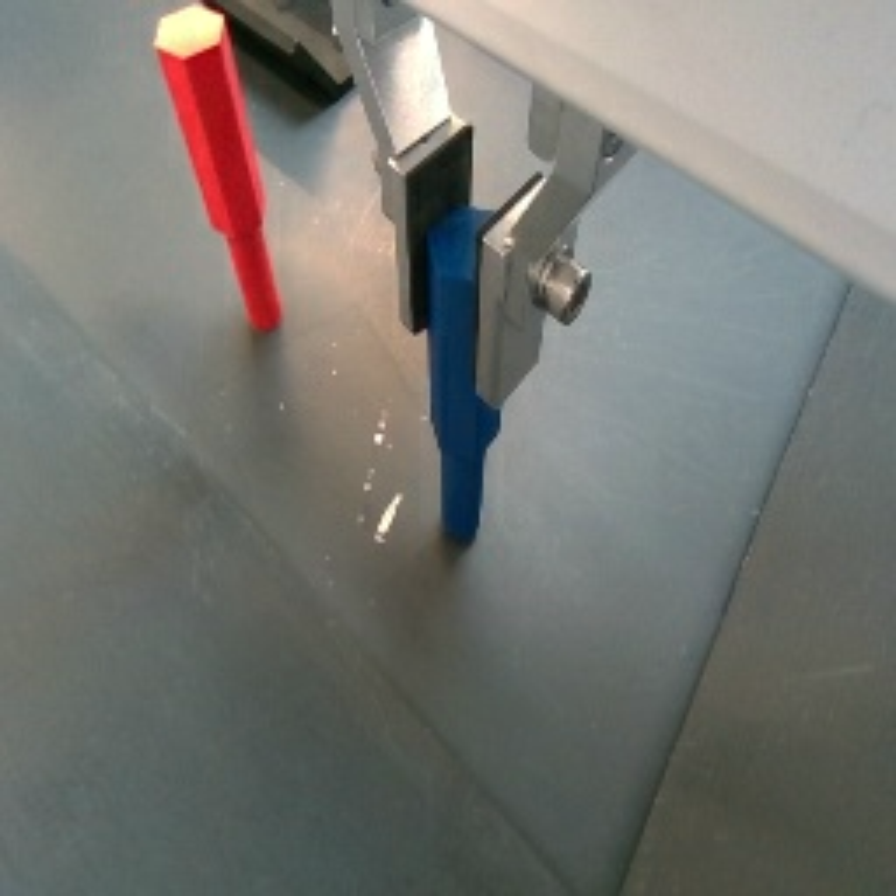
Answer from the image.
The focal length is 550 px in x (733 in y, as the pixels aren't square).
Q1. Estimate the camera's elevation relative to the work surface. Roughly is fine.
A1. The camera is at 20 cm.

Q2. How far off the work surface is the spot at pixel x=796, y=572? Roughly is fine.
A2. Its height is 2 cm.

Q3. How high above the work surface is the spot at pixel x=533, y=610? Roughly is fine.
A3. It's 0 cm up.

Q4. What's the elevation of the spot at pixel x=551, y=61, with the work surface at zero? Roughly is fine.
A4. It's 15 cm up.

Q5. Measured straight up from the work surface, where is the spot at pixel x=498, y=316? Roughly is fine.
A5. It's 10 cm up.

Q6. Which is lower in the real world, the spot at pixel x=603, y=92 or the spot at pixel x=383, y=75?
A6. The spot at pixel x=383, y=75 is lower.

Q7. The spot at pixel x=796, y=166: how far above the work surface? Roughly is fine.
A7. Its height is 16 cm.

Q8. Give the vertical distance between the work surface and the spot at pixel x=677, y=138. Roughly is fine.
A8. It's 16 cm up.

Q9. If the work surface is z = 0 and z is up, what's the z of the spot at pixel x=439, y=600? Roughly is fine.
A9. It's 0 cm up.

